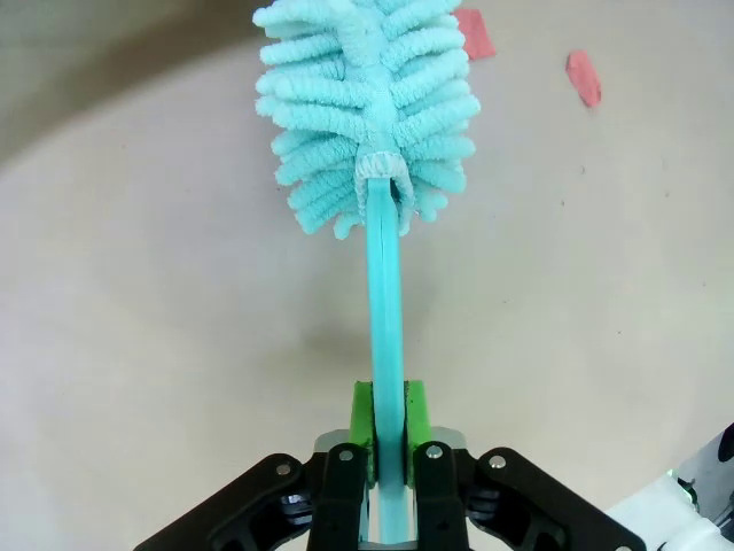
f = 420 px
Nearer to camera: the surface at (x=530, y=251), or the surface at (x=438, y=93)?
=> surface at (x=438, y=93)
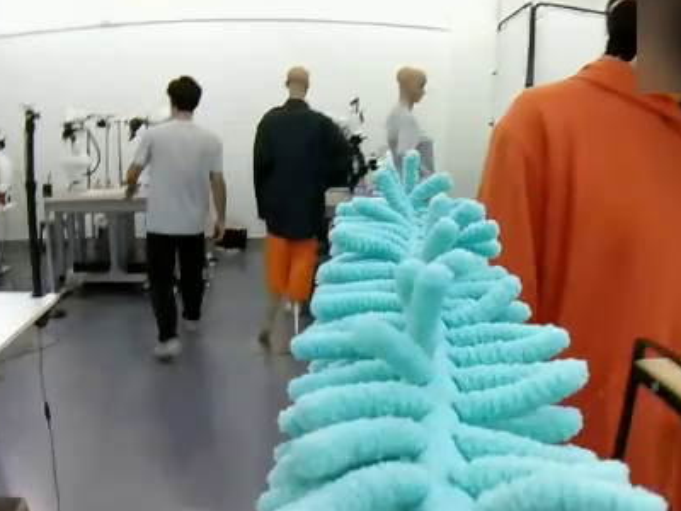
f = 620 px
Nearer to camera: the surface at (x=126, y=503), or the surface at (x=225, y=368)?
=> surface at (x=126, y=503)
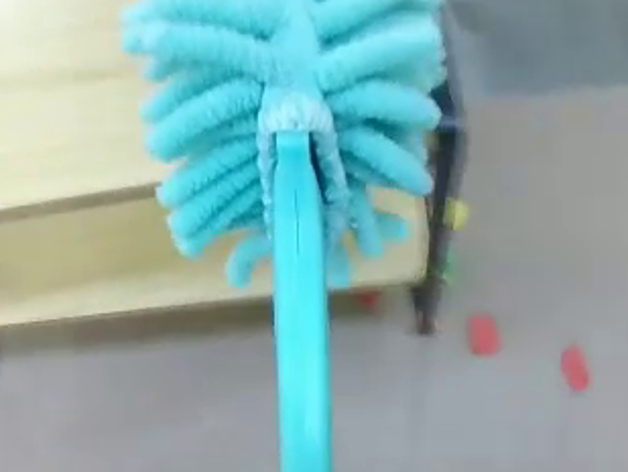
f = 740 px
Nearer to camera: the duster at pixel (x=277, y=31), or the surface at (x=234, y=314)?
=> duster at pixel (x=277, y=31)
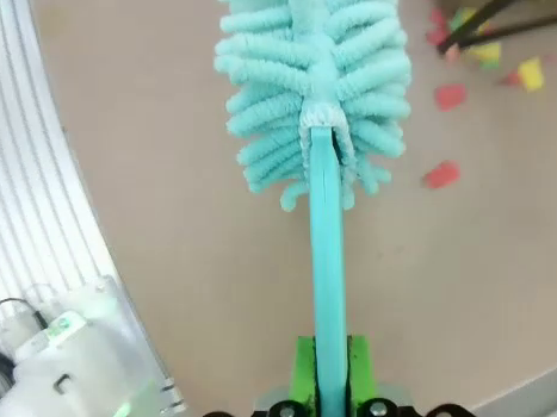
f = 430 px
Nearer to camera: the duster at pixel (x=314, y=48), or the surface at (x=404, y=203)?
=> duster at pixel (x=314, y=48)
